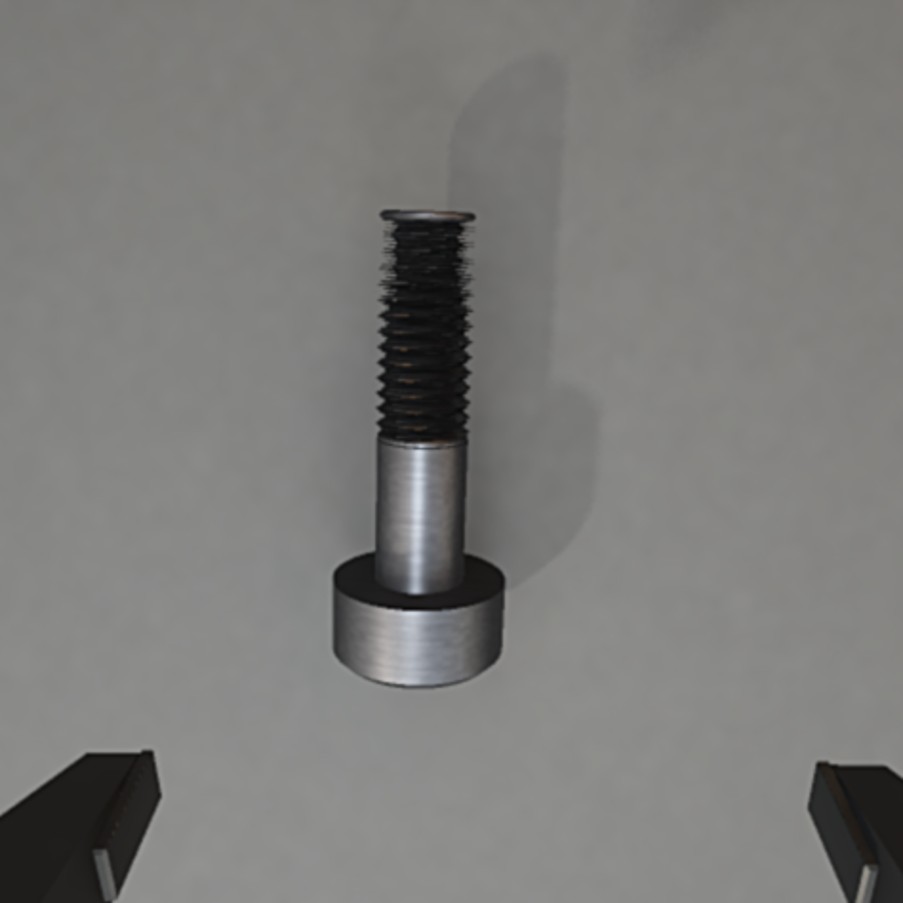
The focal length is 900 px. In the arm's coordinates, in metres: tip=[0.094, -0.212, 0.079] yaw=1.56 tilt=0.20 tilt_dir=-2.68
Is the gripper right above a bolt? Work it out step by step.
Bolt: at (421, 482)
Going straight down, the gripper lands at: (518, 549)
Offset right in the image ≈ -0.018 m
Offset up in the image ≈ 0.024 m
Image right, in the arm's axes = (cos(yaw), sin(yaw)) = (cos(1.56), sin(1.56)) = (0.011, 1.000)
Image up, in the arm's axes = (-sin(yaw), cos(yaw)) = (-1.000, 0.011)
Move = offset right · image right + offset up · image up = -0.018 · (0.011, 1.000) + 0.024 · (-1.000, 0.011) = (-0.024, -0.018) m
Goal = tip + move = (0.094, -0.212) + (-0.024, -0.018) = (0.070, -0.230) m
Length of the move = √((-0.024)² + (-0.018)²) = 0.030 m
Lined up (within 0.02 m)? 0.030 ≥ 0.02, so no
